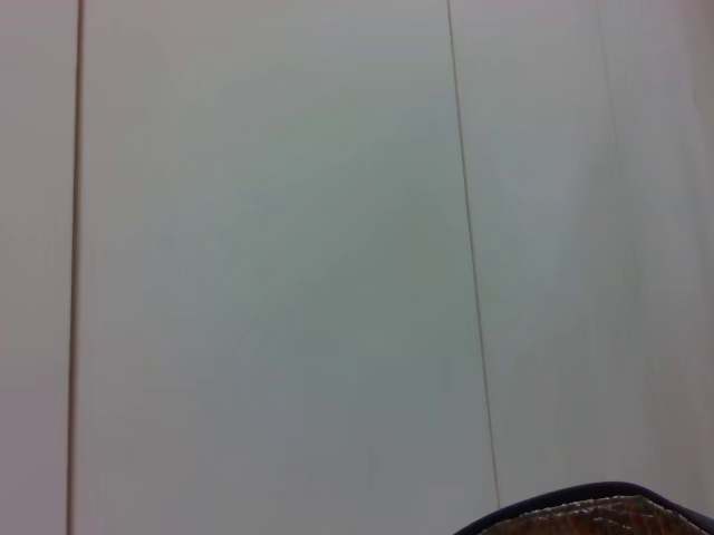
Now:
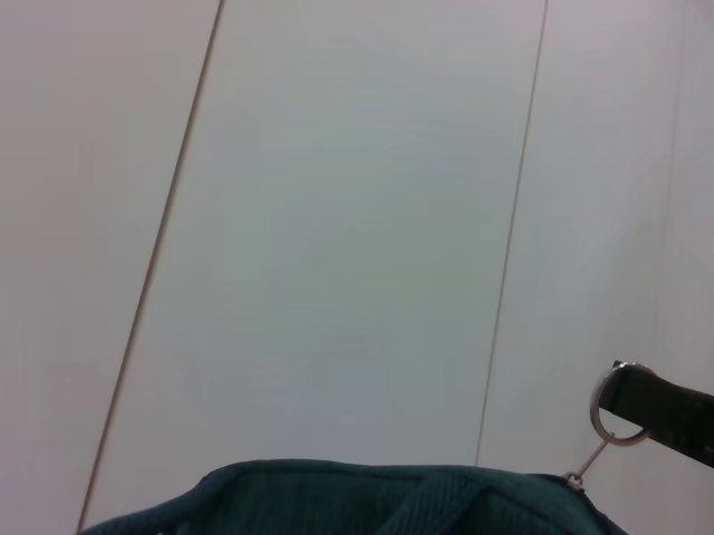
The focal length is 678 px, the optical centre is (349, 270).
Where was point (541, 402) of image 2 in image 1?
[544, 372]
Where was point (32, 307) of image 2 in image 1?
out of view
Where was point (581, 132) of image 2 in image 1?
[514, 78]
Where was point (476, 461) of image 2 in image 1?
[494, 456]
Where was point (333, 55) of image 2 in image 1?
[227, 58]
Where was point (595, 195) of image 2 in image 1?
[544, 140]
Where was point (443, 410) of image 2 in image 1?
[446, 413]
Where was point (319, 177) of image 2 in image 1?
[247, 199]
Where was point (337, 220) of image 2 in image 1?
[280, 241]
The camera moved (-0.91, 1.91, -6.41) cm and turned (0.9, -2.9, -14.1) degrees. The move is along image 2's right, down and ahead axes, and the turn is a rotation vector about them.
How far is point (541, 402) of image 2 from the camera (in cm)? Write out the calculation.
In image 1: (544, 372)
Lens distortion: small
Corrected for the turn = (544, 372) rotated by (-0.9, 2.9, 14.1) degrees = (549, 434)
Shift in y = 434 − 402 = 32 px
Pixels from centre = 434 − 270 = 164 px
Depth = (focal length × move down − pixels from centre × move ahead) ÷ shift = (678 × 1.91 − 164 × (-6.41)) ÷ 32 = (1294.98 − (-1051.24)) ÷ 32 = 2346.22 ÷ 32 = 73.3 cm
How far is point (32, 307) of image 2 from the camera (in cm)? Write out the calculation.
In image 1: out of view, so can't triangulate
Depth by eye ≈ 37.8 cm
